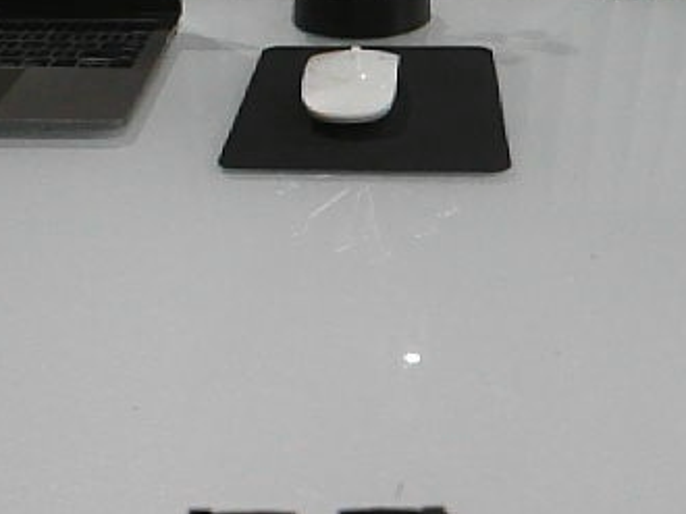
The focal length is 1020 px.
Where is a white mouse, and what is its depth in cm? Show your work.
Position in the image: (352, 80)
Opposite edges: (302, 84), (396, 84)
Size in pixels = 396 - 302 = 94 px
Actual size ~ 5.7 cm
Depth = focal length * actual size / size in pixels = 1020 * 5.7 / 94 = 61.9 cm
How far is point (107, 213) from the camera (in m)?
0.534
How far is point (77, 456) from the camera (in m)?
0.372
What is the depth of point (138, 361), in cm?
42.1
